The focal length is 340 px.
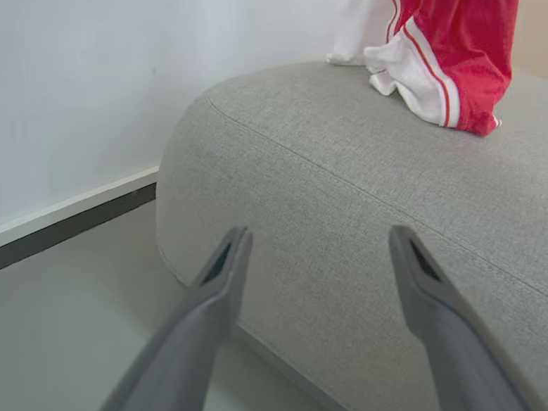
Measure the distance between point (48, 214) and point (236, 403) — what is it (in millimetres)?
384

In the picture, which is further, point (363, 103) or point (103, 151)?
point (103, 151)

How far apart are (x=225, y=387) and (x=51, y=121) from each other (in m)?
0.42

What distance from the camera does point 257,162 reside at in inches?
12.54

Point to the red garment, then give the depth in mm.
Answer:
(459,26), 319 mm

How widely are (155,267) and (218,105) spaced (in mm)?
331

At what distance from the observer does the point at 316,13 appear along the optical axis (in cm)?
82.5

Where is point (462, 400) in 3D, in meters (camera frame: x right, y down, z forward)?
(0.035, 0.036, 0.059)

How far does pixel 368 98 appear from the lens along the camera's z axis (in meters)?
0.37

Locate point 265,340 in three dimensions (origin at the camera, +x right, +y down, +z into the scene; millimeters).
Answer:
(-8, 148, 378)

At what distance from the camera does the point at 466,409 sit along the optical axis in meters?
0.06

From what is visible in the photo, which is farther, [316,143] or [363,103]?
[363,103]

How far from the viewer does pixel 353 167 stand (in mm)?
295

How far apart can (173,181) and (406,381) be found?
29.7 centimetres

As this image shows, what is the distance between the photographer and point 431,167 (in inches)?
11.58

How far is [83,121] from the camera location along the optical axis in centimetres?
52.1

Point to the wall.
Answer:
[1, 81]

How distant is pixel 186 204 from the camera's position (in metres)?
0.37

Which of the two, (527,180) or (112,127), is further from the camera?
(112,127)
